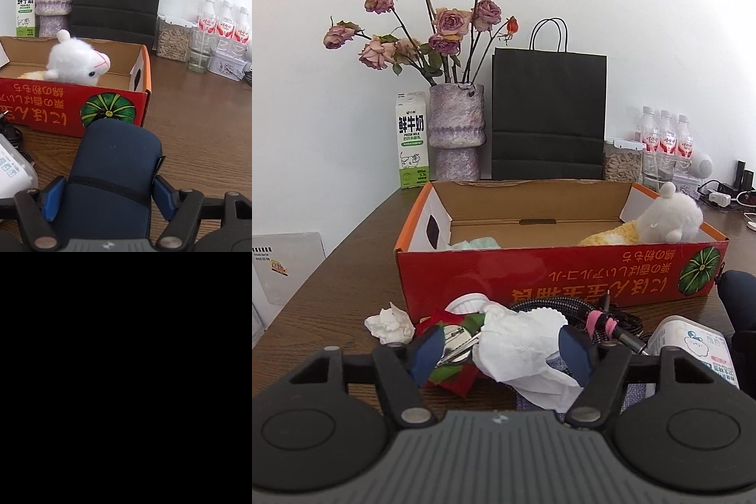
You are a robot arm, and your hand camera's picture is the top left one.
measured distance the navy pouch @ (x=114, y=166) to the spot at pixel (x=61, y=202): 4.1 centimeters
measured distance the spot at pixel (x=129, y=82) to the spot at pixel (x=24, y=174): 30.3 centimeters
measured distance the spot at pixel (x=180, y=109) to the spot at pixel (x=229, y=142): 9.8 centimeters
measured distance the spot at pixel (x=97, y=168) to the spot at pixel (x=72, y=51): 11.7 centimeters
closest to lens, the spot at pixel (x=61, y=202) or the spot at pixel (x=24, y=174): the spot at pixel (x=61, y=202)
estimated depth of the navy pouch @ (x=114, y=166): 13.5 centimeters
depth reading for the spot at pixel (x=129, y=82): 40.8 centimeters
the spot at pixel (x=72, y=51) observed depth: 18.9 centimeters
